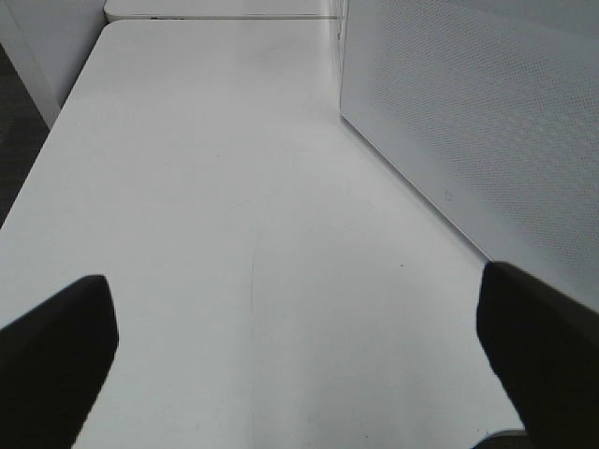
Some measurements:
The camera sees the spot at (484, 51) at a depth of 0.335 metres.
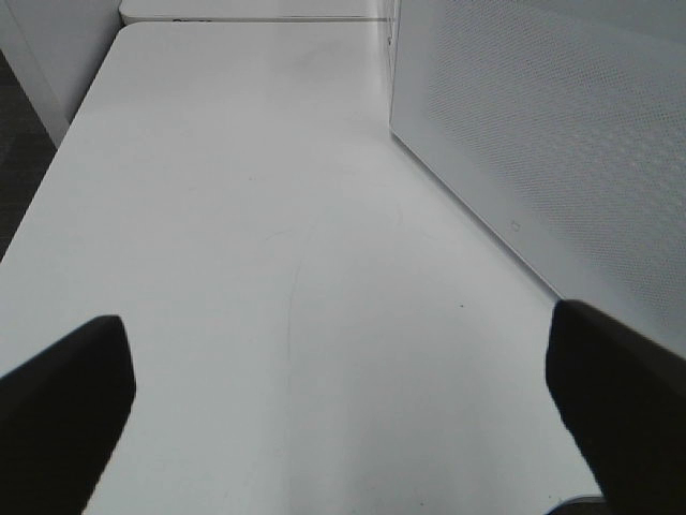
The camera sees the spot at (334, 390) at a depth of 0.380 metres.
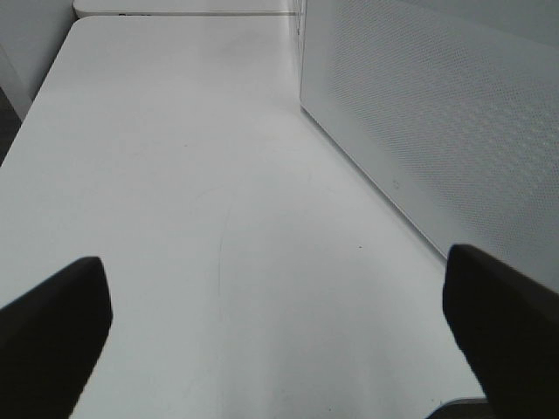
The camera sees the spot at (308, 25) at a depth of 0.464 metres.
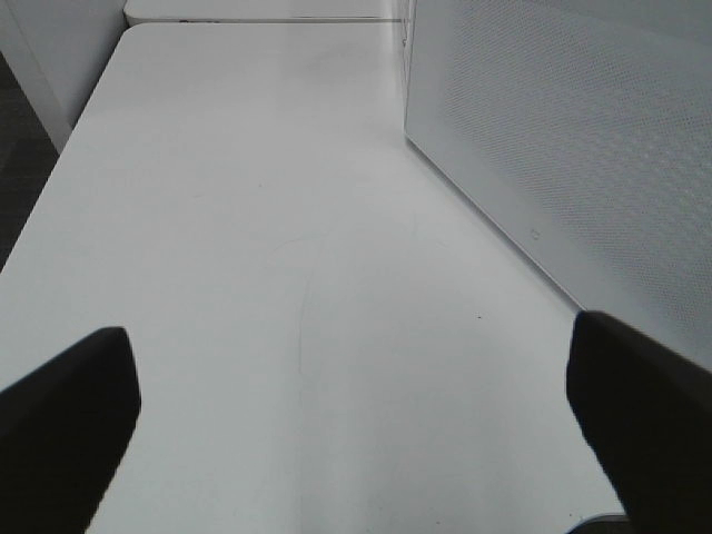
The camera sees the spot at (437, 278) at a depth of 0.451 metres.
